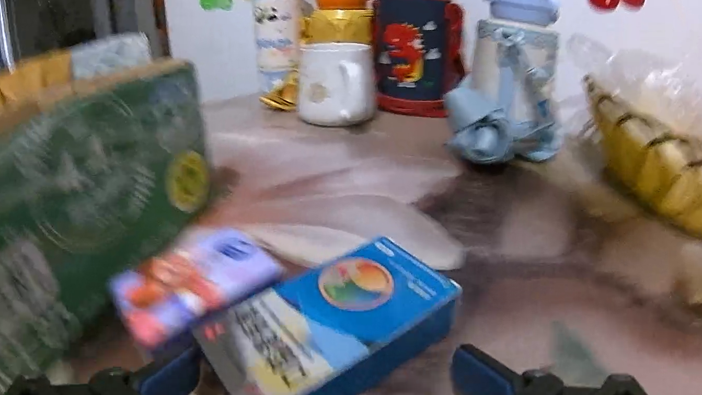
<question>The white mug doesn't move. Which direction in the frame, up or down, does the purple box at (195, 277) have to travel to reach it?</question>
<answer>up</answer>
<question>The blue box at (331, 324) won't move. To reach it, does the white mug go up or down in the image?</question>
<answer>down</answer>
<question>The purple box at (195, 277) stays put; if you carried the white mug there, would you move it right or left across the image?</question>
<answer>left</answer>
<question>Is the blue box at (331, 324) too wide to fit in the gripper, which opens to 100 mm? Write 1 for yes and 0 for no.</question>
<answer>0</answer>
